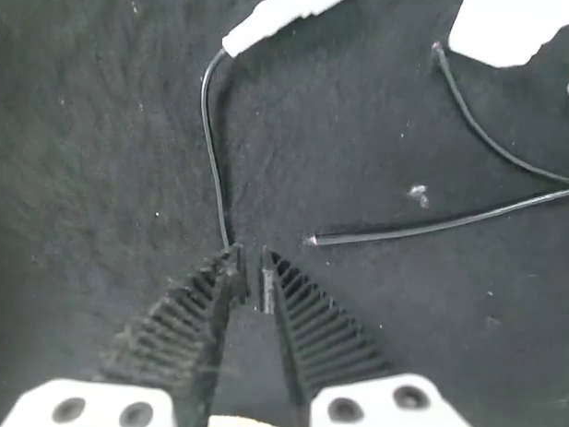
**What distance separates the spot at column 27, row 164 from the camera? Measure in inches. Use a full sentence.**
The z-distance from the camera to the spot at column 27, row 164 is 7.7 inches.

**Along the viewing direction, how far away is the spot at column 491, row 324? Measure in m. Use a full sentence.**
The estimated depth of the spot at column 491, row 324 from the camera is 0.220 meters.

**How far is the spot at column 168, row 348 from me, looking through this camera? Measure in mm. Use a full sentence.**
The spot at column 168, row 348 sits 89 millimeters from the camera.

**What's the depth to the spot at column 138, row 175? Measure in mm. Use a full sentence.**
The depth of the spot at column 138, row 175 is 198 millimeters.

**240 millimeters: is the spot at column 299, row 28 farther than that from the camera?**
no

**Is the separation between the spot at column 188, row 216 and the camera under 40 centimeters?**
yes

